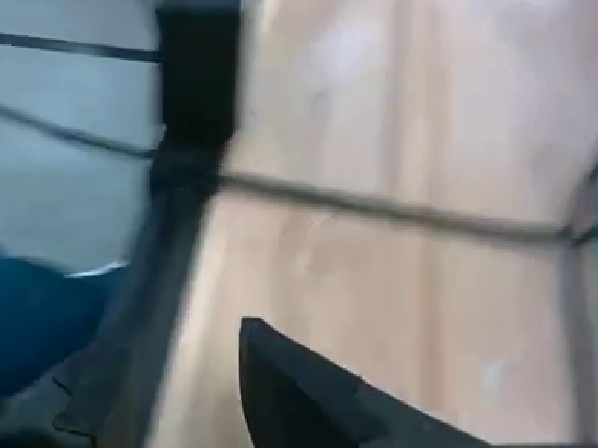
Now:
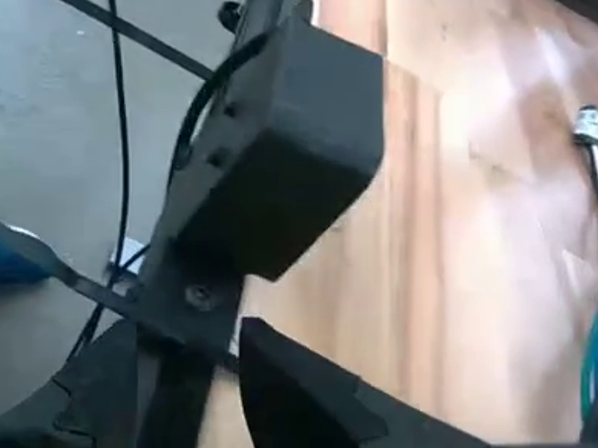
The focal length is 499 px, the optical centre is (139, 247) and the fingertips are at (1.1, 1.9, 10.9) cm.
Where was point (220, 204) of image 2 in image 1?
[171, 81]
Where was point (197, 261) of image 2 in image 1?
[174, 143]
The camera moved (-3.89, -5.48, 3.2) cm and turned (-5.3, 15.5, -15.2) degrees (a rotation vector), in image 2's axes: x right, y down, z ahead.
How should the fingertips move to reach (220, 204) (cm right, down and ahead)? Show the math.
In image 1: (171, 81)
Lens distortion: small
Without the rotation = (171, 81) rotated by (5.3, -15.5, 15.2) degrees = (86, 24)
Shift in y = 24 - 204 = -180 px
Pixels from centre = 24 - 247 = -223 px
Depth = (focal length * move down - pixels from centre * move ahead) / shift = (499 * (-5.48) - (-223) * 3.2) / (-180) = (-2734.52 - (-713.6)) / (-180) = -2020.92 / (-180) = 11.2 cm
Right of the camera = (x - centre x) * depth / focal length = (220 - 139) * 11.2 / 499 = 1.8 cm
Down from the camera = (y - centre y) * depth / focal length = (204 - 247) * 11.2 / 499 = -1.0 cm
Offset = (right, down, depth) - fingertips = (1.8, -1.0, 11.2) - (1.1, 1.9, 10.9) = (0.7, -2.9, 0.3) cm
Would closing now pinch that exact spot? no
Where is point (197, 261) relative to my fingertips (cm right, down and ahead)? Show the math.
In image 1: (174, 143)
Lens distortion: small
Without the rotation = (174, 143) rotated by (5.3, -15.5, 15.2) degrees = (72, 88)
Shift in y = 88 - 261 = -173 px
Pixels from centre = 88 - 247 = -159 px
Depth = (focal length * move down - pixels from centre * move ahead) / shift = (499 * (-5.48) - (-159) * 3.2) / (-173) = (-2734.52 - (-508.8)) / (-173) = -2225.72 / (-173) = 12.9 cm
Right of the camera = (x - centre x) * depth / focal length = (197 - 139) * 12.9 / 499 = 1.5 cm
Down from the camera = (y - centre y) * depth / focal length = (261 - 247) * 12.9 / 499 = 0.4 cm
Offset = (right, down, depth) - fingertips = (1.5, 0.4, 12.9) - (1.1, 1.9, 10.9) = (0.4, -1.5, 2.0) cm
Would closing now pinch that exact spot? no
